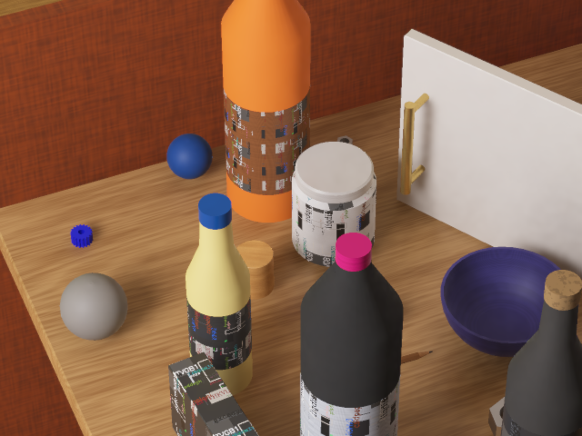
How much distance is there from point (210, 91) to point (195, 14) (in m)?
0.118

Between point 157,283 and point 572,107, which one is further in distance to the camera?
point 157,283

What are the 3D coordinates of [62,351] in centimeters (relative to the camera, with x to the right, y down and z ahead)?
(-22.6, 13.1, 205.8)

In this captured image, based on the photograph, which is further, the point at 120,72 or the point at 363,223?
the point at 120,72

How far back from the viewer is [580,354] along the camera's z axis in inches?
69.11

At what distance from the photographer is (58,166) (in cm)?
235.9

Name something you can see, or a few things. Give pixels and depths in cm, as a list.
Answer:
- ball (94, 306): 202.1 cm

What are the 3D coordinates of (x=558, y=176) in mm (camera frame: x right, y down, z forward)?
(261, -40, 2032)

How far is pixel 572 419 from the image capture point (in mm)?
1775

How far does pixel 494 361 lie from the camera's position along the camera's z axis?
2047 millimetres

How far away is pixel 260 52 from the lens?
79.59 inches

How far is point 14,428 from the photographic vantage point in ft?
8.618

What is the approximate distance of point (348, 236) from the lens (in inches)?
68.17

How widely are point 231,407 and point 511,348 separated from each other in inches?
11.48

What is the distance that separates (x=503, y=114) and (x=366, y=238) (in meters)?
0.351

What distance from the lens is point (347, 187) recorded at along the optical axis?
2069mm

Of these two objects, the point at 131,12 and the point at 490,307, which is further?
the point at 131,12

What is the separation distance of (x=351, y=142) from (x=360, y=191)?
0.643 feet
